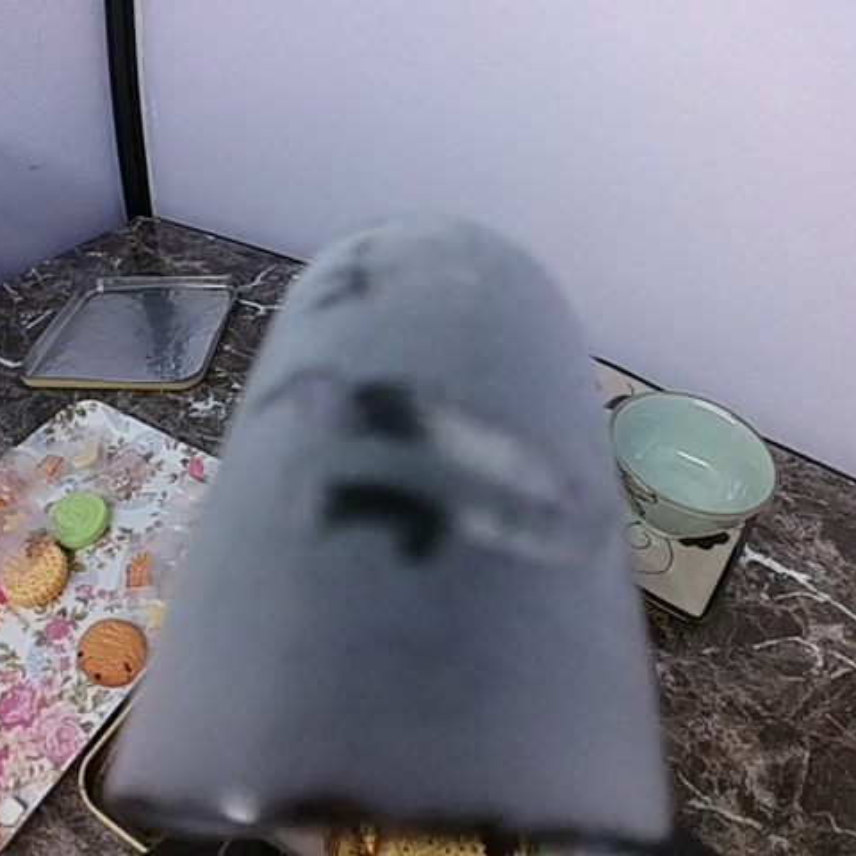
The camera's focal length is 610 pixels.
jaws left of the green cookie? Answer yes or no.
Answer:
no
Would the gripper's fingertips pass the green cookie on a forward move of 20 inches? Answer yes or no.
Answer:
yes
OK, so which way does the floral tray located at (31, 714) need to be slid to line up with the gripper, left or right in this view?
Answer:
right
The green cookie stays where it is. Does the floral tray located at (31, 714) need to move up or down in the image to get there?
Answer:
up
